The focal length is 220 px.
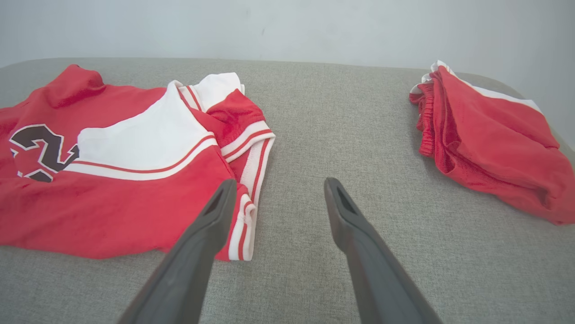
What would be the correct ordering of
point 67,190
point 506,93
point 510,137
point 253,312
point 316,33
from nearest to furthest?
point 253,312
point 67,190
point 510,137
point 506,93
point 316,33

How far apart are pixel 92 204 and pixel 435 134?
31.9cm

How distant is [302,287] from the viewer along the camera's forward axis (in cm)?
16.4

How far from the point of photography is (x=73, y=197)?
18.7 cm

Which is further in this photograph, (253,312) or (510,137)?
(510,137)

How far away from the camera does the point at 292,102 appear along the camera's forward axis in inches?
11.39

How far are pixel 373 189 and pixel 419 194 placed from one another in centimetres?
4.3

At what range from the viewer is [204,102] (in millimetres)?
249

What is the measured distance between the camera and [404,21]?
0.44m

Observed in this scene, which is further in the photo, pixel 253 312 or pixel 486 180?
pixel 486 180

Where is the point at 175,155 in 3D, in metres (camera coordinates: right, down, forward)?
(-0.108, -0.022, 0.210)

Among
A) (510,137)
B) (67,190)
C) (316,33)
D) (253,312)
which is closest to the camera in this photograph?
(253,312)

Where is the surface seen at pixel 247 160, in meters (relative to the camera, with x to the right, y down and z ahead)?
(-0.037, -0.016, 0.202)

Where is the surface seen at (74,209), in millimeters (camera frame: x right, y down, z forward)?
(-179, 26, 177)

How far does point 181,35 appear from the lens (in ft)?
1.68

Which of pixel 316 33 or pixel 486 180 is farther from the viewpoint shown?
pixel 316 33

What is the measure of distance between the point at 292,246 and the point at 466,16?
571 millimetres

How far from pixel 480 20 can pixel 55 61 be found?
83.6 cm

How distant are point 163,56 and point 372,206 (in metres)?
0.63

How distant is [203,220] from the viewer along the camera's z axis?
8.1 cm

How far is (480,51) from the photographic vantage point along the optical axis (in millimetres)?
462

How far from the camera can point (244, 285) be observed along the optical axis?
0.17 meters

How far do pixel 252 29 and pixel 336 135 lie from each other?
1.302ft
